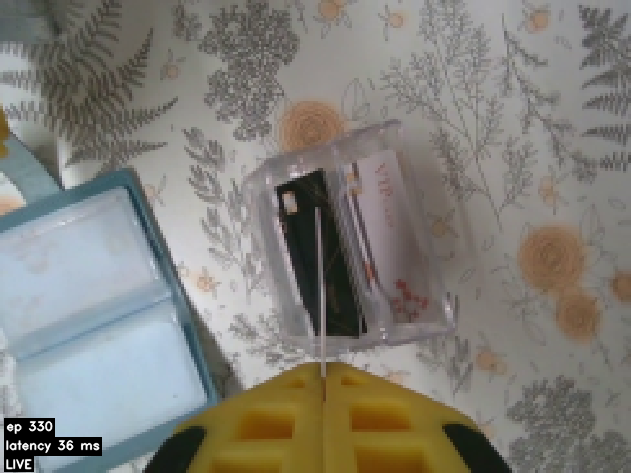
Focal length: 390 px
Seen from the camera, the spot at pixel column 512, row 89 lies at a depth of 24.3 cm.
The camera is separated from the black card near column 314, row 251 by 20.1 cm.
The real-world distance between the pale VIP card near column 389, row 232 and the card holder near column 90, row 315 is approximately 17.5 cm.
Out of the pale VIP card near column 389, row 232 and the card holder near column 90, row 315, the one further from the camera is the card holder.
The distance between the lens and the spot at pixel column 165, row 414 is 21.8 cm.
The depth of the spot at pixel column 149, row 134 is 22.9 cm.
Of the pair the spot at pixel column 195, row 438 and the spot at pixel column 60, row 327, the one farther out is the spot at pixel column 60, row 327.
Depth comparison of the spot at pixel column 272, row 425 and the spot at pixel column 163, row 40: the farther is the spot at pixel column 163, row 40.
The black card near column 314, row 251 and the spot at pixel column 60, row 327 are 15.3 cm apart.
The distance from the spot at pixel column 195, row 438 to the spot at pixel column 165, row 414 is 18.6 cm.
